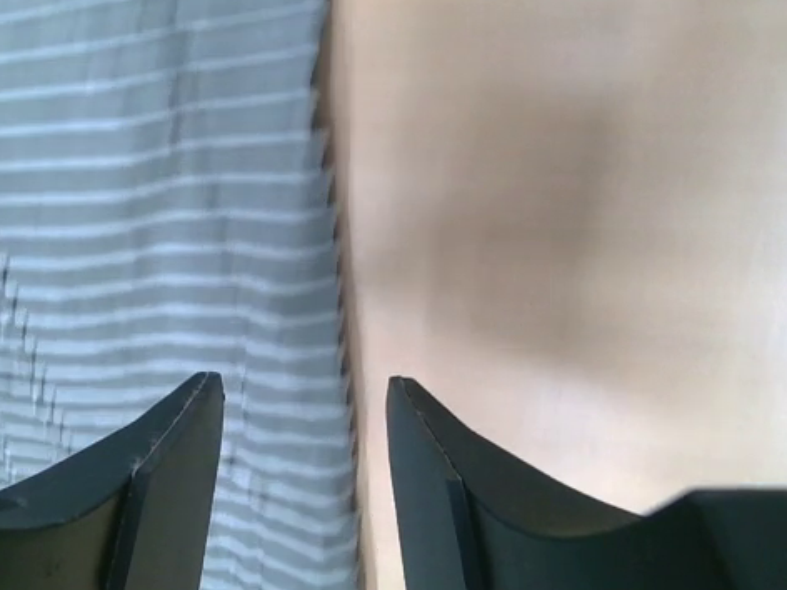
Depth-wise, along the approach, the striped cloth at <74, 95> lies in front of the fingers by 8.7 centimetres.
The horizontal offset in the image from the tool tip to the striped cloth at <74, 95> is 6.7 centimetres to the left.
